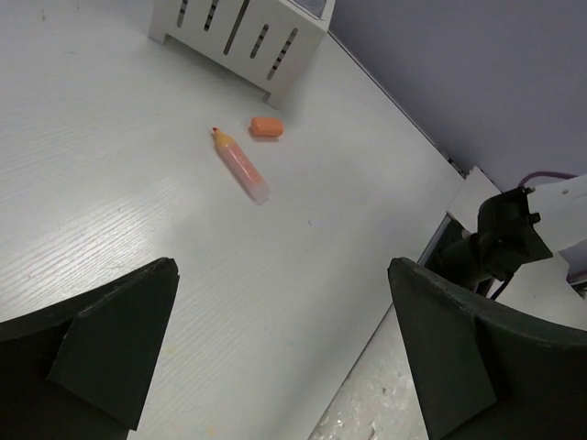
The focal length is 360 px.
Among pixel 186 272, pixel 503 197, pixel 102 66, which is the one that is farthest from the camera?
pixel 503 197

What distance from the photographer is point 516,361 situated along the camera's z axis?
65mm

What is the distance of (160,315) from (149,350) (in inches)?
0.54

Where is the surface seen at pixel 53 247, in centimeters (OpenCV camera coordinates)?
(-19.7, 1.8, 28.8)

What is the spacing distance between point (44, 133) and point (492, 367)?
0.389m

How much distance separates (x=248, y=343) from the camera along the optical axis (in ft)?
1.083

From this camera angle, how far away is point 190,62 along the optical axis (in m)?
0.463

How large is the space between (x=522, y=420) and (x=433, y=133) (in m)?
0.735

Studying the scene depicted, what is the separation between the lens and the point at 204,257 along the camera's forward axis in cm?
34.9

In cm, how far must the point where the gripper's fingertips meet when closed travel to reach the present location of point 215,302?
20.4

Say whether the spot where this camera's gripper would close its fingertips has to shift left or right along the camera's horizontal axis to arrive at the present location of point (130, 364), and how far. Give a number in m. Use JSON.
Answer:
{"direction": "left", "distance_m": 0.046}

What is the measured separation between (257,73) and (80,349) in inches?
17.41

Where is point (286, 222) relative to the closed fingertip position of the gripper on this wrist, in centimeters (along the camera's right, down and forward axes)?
(-0.5, -2.0, 26.9)

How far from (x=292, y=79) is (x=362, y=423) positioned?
1.331 ft

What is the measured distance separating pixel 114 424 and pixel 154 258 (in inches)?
9.37

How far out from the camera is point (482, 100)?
25.50 inches

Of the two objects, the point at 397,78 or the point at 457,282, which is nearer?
the point at 457,282

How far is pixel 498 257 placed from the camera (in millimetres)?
416

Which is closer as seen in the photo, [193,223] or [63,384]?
[63,384]

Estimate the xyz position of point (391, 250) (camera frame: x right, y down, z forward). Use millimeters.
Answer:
(128, 34, 485)

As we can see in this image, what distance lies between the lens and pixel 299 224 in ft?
1.401

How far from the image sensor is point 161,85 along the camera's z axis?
42.2cm

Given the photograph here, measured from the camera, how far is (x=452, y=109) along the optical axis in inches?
26.95

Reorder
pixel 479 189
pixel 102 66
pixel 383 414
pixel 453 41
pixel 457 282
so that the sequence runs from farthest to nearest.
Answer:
pixel 479 189 → pixel 453 41 → pixel 457 282 → pixel 102 66 → pixel 383 414

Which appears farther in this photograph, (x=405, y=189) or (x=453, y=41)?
(x=453, y=41)

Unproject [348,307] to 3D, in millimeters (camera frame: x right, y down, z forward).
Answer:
(59, 93, 404)

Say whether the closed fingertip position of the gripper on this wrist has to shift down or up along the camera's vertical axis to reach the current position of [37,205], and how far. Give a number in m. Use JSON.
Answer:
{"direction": "up", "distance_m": 0.032}
